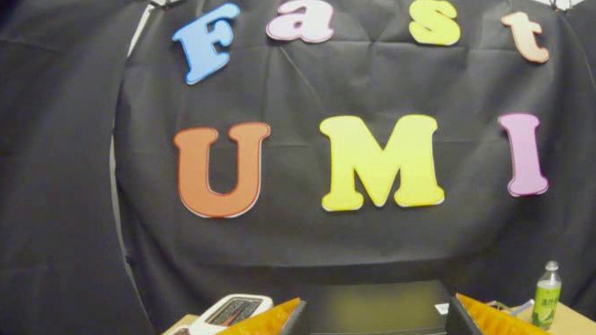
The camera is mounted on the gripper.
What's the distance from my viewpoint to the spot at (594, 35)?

61.7 centimeters

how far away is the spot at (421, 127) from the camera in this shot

79.1 centimeters

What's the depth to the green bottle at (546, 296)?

38.3 centimeters

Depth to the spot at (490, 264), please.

66.0 centimeters

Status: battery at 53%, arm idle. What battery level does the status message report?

The battery level is reported as 53%.

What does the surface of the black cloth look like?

It is plain black with visible creases and folds.

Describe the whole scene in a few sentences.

A black cloth backdrop hangs behind a table and carries large colourful letters reading "Fast UMI". Along the bottom are two orange gripper fingers, a white device, a dark boxy object and a bottle with a green label. The black cloth fills most of the view.

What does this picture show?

It shows colourful letters on a black cloth, with gripper fingers and a few objects below them.

